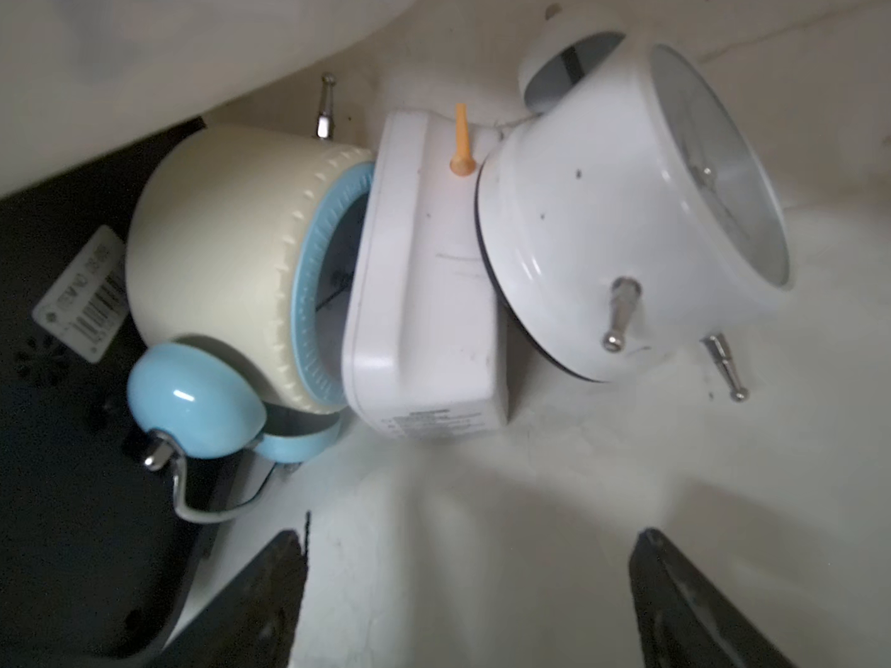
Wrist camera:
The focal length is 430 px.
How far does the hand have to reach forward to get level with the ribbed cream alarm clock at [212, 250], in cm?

about 4.6cm

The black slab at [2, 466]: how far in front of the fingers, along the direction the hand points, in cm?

about 0.5cm

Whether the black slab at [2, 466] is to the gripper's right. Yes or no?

no

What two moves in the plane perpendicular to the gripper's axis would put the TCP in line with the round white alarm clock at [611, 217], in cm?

right 3.1cm, then up 6.4cm

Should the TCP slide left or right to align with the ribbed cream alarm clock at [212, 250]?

left

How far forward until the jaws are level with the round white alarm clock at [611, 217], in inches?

about 1.3in

